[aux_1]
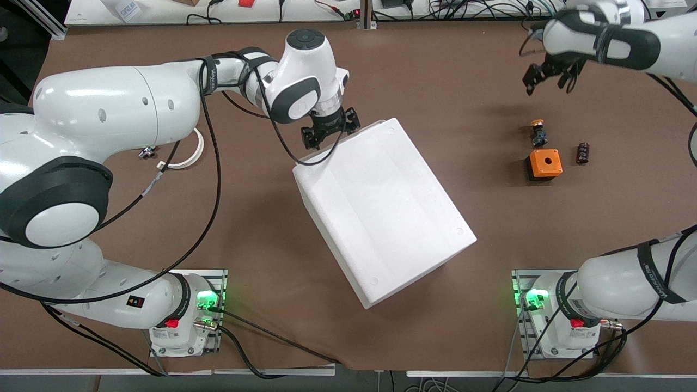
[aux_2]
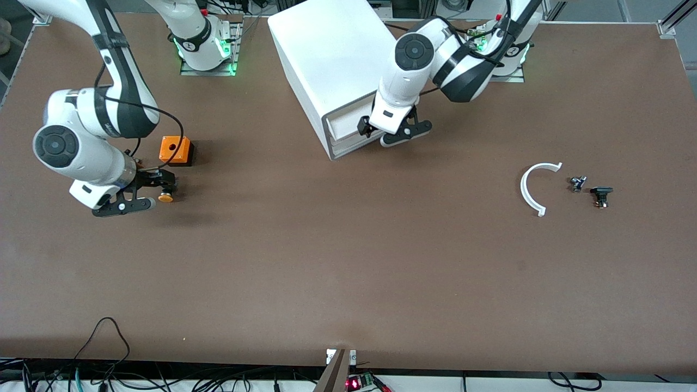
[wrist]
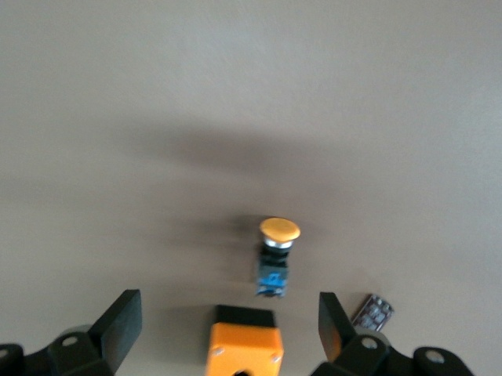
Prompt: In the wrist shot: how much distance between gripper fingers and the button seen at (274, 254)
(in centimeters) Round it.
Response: 15 centimeters

